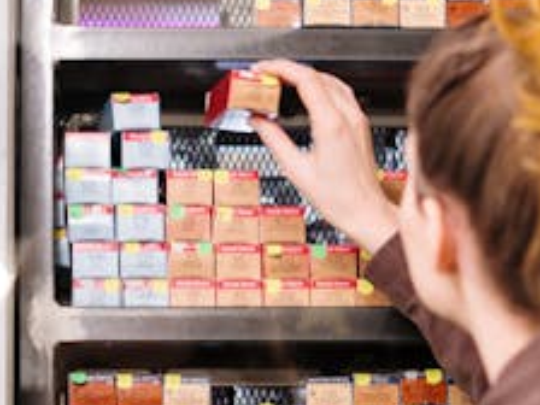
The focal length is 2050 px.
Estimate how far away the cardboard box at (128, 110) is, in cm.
211.7
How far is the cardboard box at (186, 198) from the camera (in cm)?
209.0
